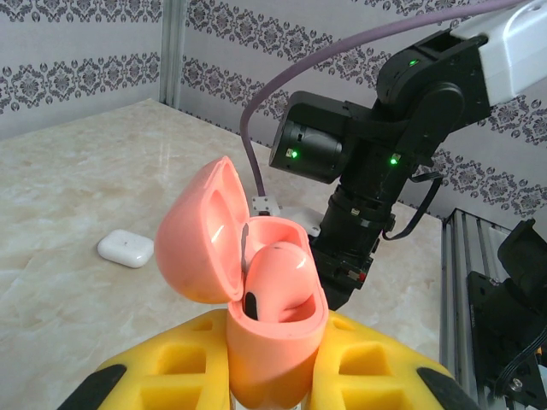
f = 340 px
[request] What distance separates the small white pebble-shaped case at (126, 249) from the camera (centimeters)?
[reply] 38.1 centimeters from the camera.
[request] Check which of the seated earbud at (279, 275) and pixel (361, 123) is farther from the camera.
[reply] Pixel (361, 123) is further.
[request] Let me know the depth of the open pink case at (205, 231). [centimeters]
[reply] 6.5 centimeters or so.
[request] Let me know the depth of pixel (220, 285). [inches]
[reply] 2.6 inches from the camera.
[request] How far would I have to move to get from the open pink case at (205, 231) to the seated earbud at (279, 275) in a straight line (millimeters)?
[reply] They're about 19 millimeters apart.
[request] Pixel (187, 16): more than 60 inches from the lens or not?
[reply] no
